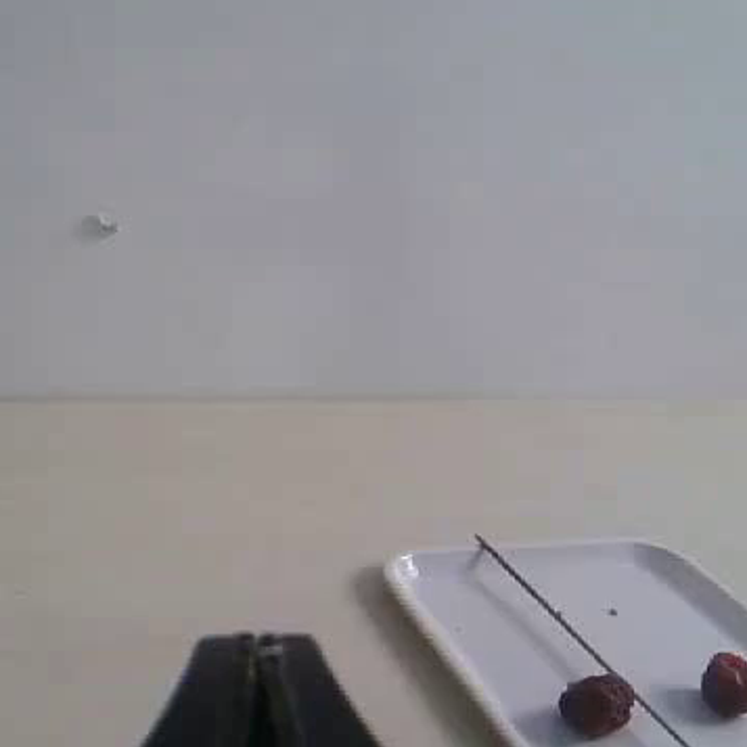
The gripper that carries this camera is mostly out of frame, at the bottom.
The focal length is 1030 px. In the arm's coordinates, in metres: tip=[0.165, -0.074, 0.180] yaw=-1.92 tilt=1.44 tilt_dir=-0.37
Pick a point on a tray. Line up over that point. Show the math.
Tray: at (469, 643)
Going straight down, the gripper lands: below the image
Error right in the image ≈ 0.148 m
Error up in the image ≈ 0.310 m
Image right, in the arm's axes = (cos(yaw), sin(yaw)) = (cos(-1.92), sin(-1.92)) = (-0.342, -0.940)
Image up, in the arm's axes = (-sin(yaw), cos(yaw)) = (0.940, -0.342)
Move = error right × image right + error up × image up = 0.148 × (-0.342, -0.940) + 0.310 × (0.940, -0.342) = (0.241, -0.245) m
Target = tip + move = (0.165, -0.074) + (0.241, -0.245) = (0.406, -0.319) m
Length of the move = √(0.241² + (-0.245)²) = 0.344 m
Lined up before moving (within 0.02 m)? 0.344 ≥ 0.02, so no
